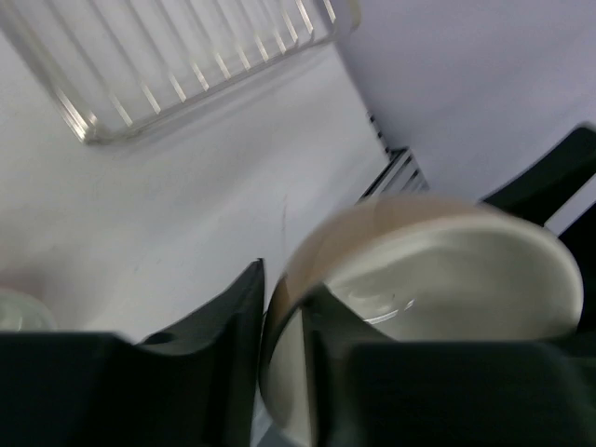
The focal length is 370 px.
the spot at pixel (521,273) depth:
15.2 cm
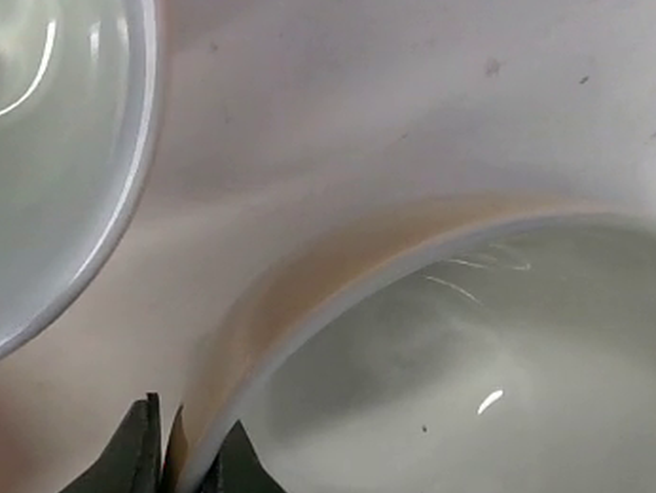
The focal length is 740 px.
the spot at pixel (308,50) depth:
15.9 cm
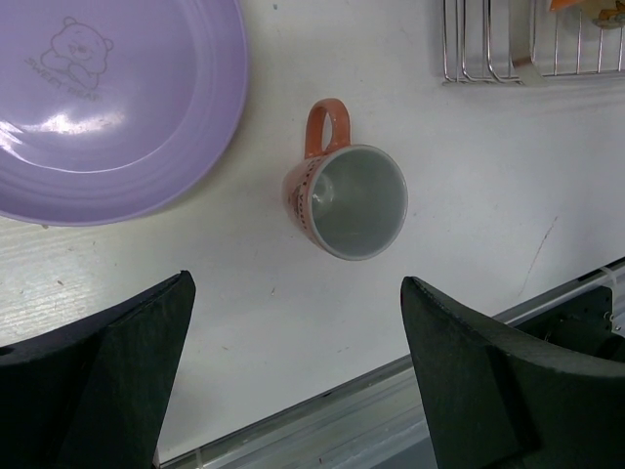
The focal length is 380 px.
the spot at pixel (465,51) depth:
34.0 cm
